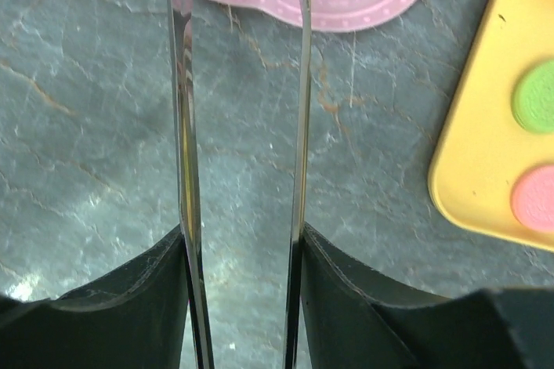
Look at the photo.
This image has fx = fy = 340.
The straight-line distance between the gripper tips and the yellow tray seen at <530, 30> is 218 mm.
